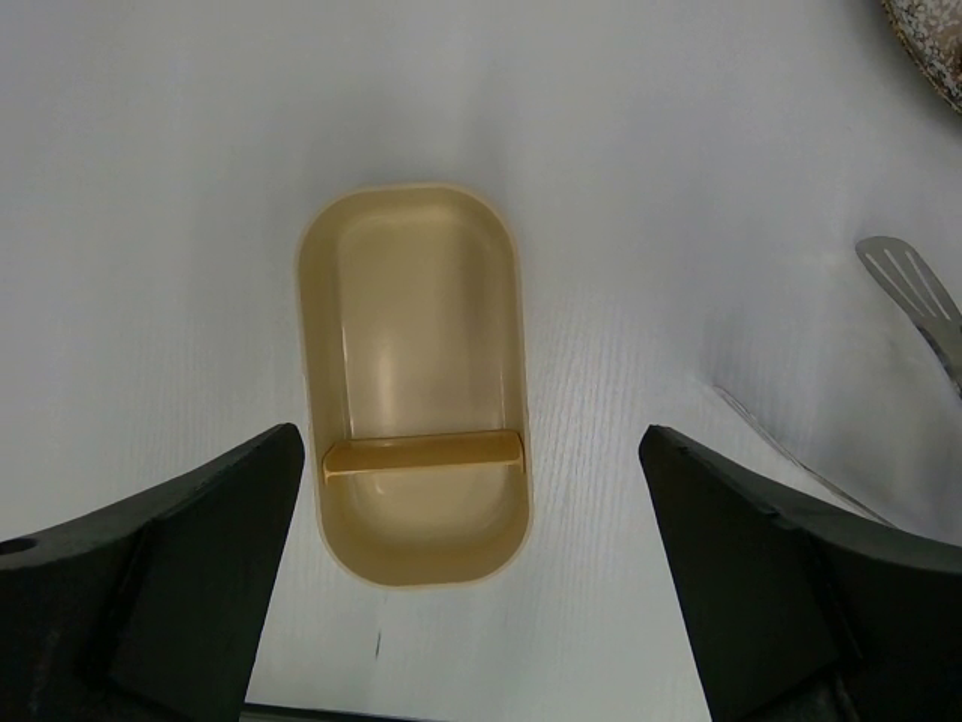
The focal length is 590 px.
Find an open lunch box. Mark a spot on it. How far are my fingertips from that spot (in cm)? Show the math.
Where the fingertips would meet: pixel (475, 442), depth ≈ 14.9 cm
Open lunch box: pixel (414, 346), depth ≈ 30.8 cm
Forward = object depth - fingertip depth = 30.8 - 14.9 = 15.9 cm
Right of the fingertips ≈ -3.4 cm
Down from the fingertips ≈ -3.0 cm
Distance = √(forward² + right² + down²) = √(15.9² + (-3.4)² + (-3.0)²) = 16.5 cm
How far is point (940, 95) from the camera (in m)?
0.30
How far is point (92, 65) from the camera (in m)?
0.29
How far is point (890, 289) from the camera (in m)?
0.31
